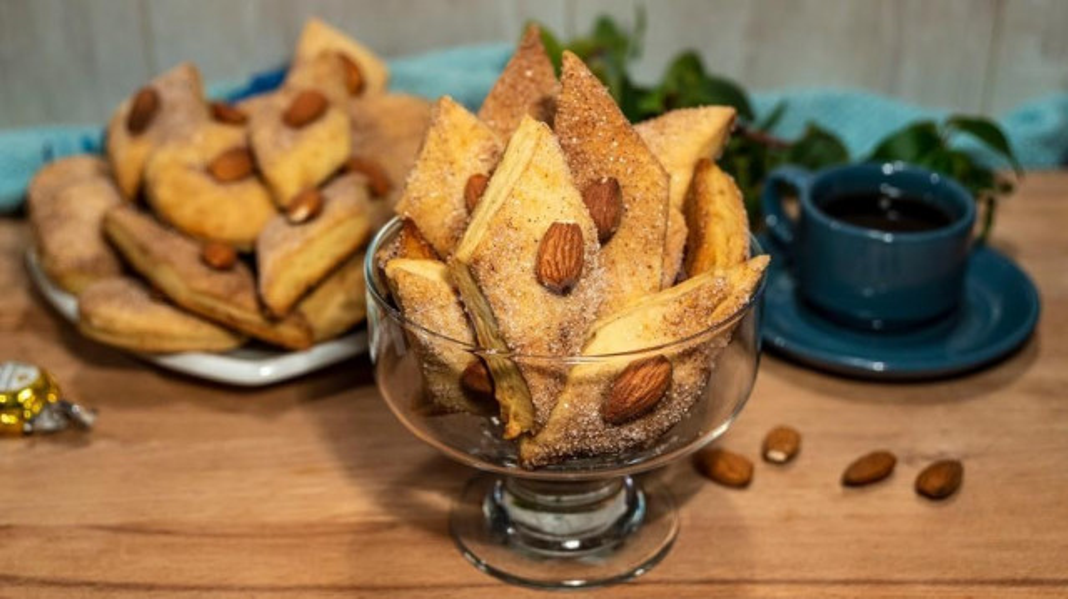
Operator: What size is the blue saucer at column 913, row 349 along its longest edge? Give it in m. Leave out the unit.
Robot: 0.12
Operator: Planning a pinch grasp on the blue ceramic cup at column 873, row 254: how wide is it? Give it in m. Leave out the unit.
Robot: 0.09
Operator: Can you tell how far the blue ceramic cup at column 873, row 254 is from the camera? Give it in m. Leave out the unit.
Robot: 0.85
Operator: Can you tell how far the white ceramic plate at column 221, row 362 is from the camera? Give it in m. Leave out the unit.
Robot: 0.83
